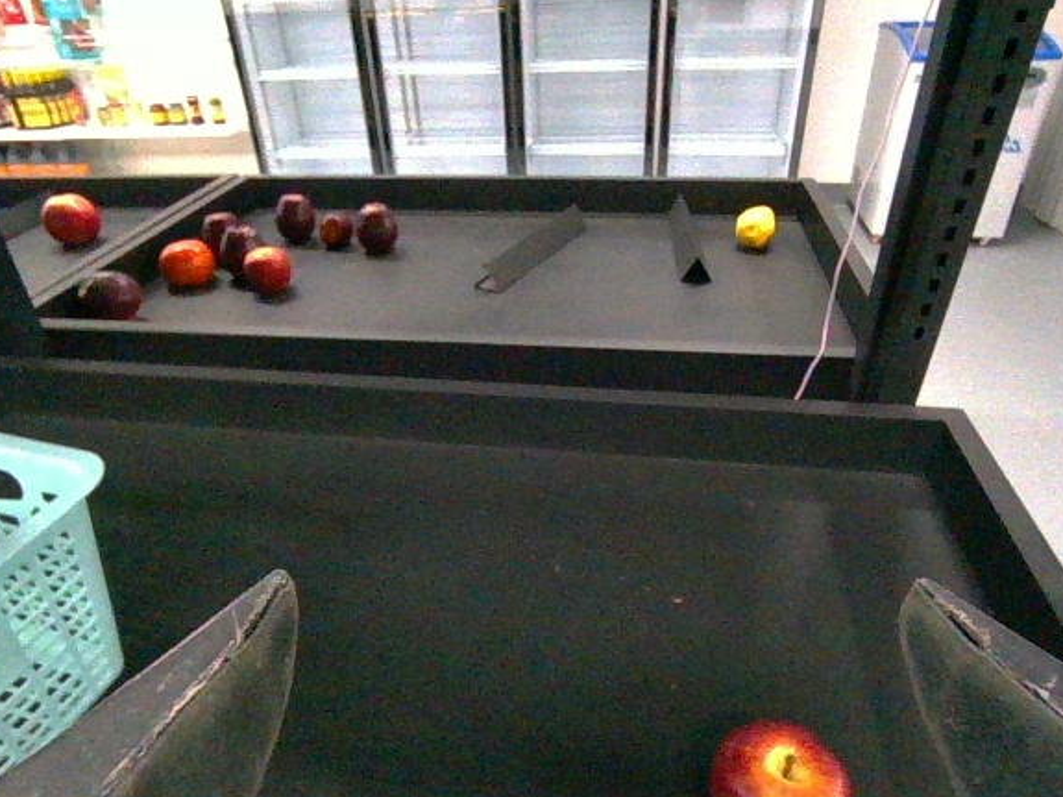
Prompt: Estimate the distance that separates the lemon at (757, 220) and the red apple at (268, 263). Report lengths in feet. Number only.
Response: 2.8

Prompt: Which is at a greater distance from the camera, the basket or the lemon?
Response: lemon

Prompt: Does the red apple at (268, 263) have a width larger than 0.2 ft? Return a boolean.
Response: True

